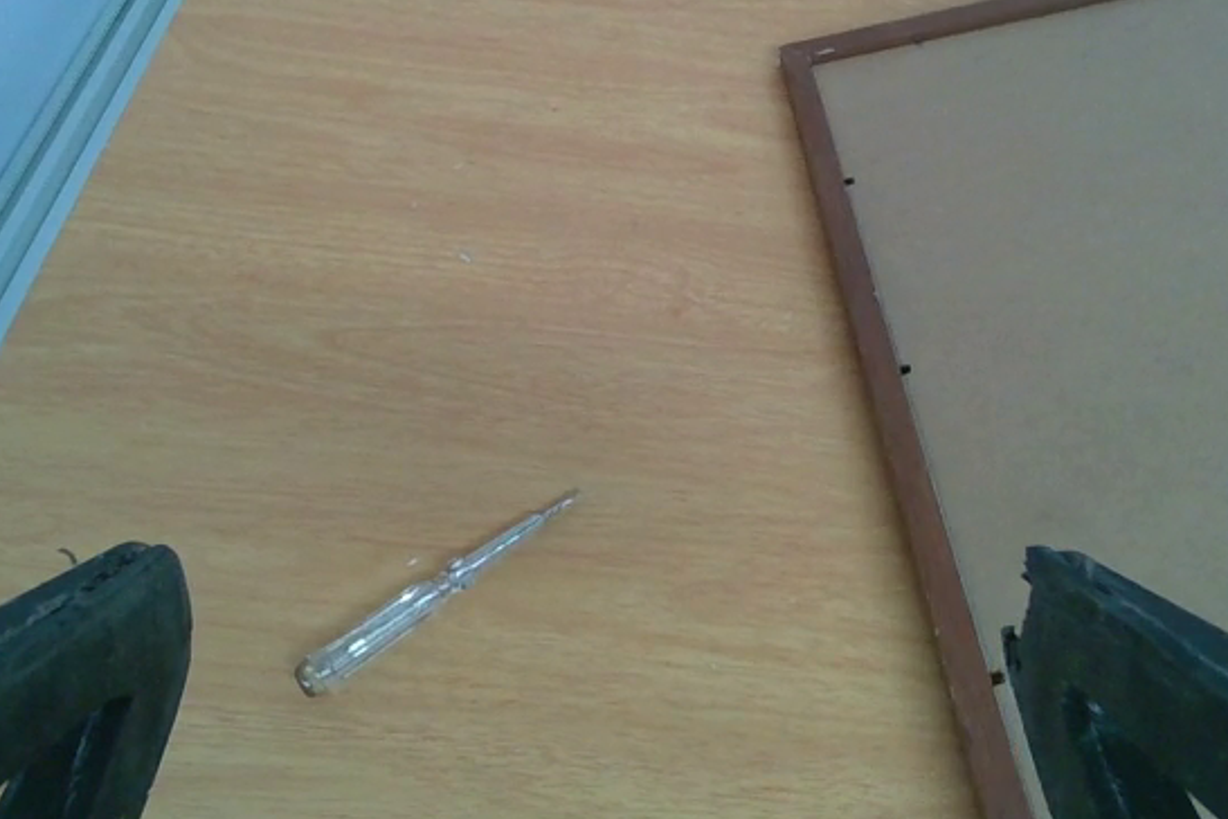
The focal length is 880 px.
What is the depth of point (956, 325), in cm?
44.6
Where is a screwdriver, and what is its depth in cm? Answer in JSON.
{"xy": [358, 646], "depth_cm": 33.5}
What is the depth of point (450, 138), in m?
0.488
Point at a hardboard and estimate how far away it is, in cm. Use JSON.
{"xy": [1067, 190], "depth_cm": 48.0}
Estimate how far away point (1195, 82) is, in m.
0.506
